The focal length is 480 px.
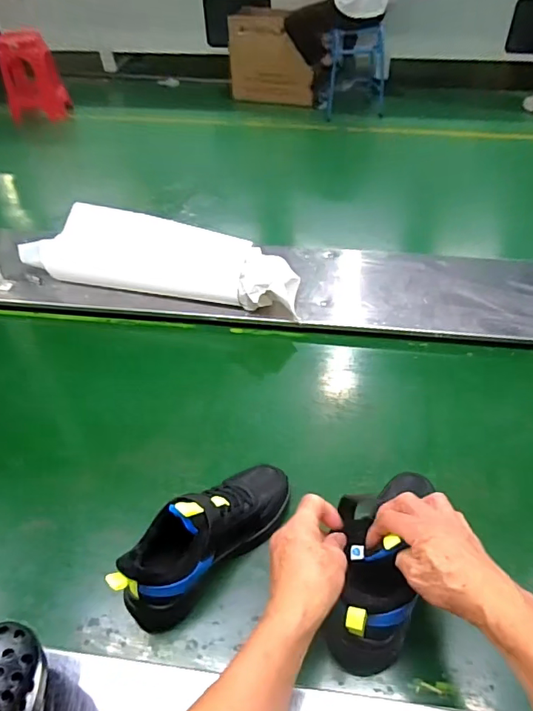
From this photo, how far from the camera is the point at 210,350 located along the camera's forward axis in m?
0.83

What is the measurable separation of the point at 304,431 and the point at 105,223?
0.58 m

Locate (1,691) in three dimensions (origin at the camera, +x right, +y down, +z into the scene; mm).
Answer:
(-202, 256, 336)

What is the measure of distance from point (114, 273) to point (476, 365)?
0.67 metres

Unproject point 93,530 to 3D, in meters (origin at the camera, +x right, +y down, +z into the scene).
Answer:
(-0.216, 0.222, 0.584)

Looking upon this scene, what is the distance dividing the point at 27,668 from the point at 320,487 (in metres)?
0.40

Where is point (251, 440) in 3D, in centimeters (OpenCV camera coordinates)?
(-2.1, 13.0, 69.6)

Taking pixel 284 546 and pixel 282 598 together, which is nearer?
pixel 282 598

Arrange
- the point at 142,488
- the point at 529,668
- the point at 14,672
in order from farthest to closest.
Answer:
the point at 142,488 > the point at 14,672 > the point at 529,668

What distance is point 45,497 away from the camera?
0.61 metres

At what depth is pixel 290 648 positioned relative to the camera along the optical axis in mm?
343

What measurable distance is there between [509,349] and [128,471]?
2.133ft

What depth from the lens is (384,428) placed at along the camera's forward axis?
71.8 centimetres

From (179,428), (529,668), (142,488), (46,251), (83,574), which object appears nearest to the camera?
(529,668)

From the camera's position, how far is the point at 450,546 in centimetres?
40.5

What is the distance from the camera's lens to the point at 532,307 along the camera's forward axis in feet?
2.85

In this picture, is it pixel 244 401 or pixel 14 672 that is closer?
pixel 14 672

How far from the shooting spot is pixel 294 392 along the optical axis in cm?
76.4

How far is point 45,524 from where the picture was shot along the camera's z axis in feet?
1.92

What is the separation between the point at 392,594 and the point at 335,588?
0.08m

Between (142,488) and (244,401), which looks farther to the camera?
(244,401)

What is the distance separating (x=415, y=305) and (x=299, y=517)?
1.786ft

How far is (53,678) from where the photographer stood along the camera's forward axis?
43.0 cm
